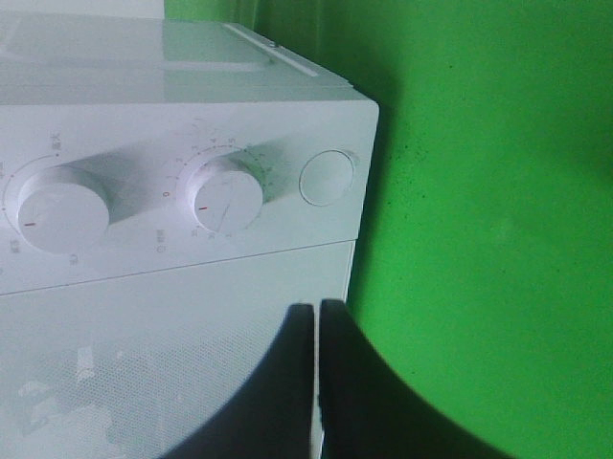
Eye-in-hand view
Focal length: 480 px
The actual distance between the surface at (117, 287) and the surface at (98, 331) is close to 32mm.
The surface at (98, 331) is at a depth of 272mm.
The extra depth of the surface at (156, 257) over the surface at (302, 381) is 180mm.
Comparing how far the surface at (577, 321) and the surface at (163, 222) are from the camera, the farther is the surface at (163, 222).
